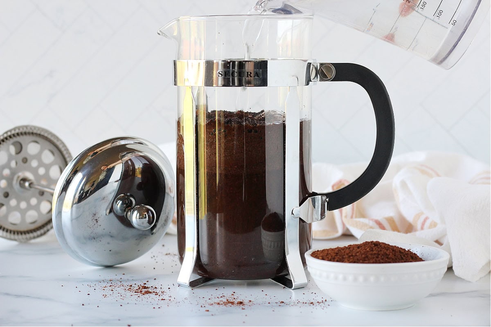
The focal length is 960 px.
Q: how much farther is the plunger rod located at 34,186 compared to the chrome lid located at 113,202
Report lengths in centimetres. A rough figure will do.
A: Roughly 13 cm.
Q: Estimate how far from the lens the surface at 222,79 is. Report lengths in centimetres. A rough figure will do.
A: Maybe 64 cm.
Q: What's the length of the vector from the glass carafe located at 255,146 to the chrome lid located at 113,202, in centimetres? A rough figure will do.
A: Straight line: 12 cm.
Q: Estimate how far the white ceramic bowl located at 380,278 lies from the coffee grounds in carafe located at 242,194 in the physical scene. Report lengths in centimetres. A rough figure will do.
A: Roughly 11 cm in a straight line.
Q: Could you work out the distance between the metal leg of french press located at 190,189 and the plunger rod located at 34,186, in centimetres? A rough figure will do.
A: 22 cm or so.
